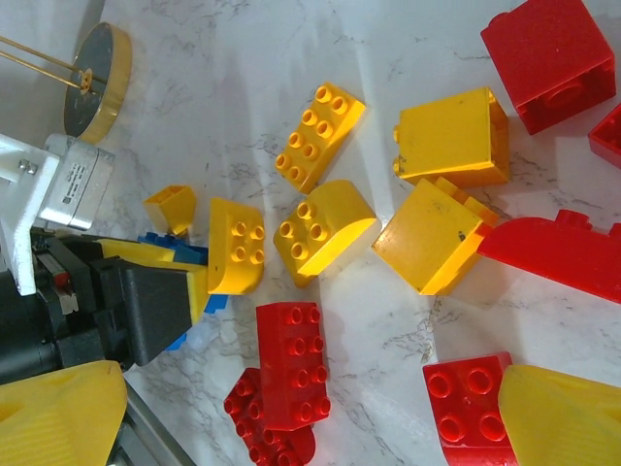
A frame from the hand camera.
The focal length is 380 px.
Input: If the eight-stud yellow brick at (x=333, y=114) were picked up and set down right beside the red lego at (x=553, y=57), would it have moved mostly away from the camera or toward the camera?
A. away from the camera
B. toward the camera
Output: B
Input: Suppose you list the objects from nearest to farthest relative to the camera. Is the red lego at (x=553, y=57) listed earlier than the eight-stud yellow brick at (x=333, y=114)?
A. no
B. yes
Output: B
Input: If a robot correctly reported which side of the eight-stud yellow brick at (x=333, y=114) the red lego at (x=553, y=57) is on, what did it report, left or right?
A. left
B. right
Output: B
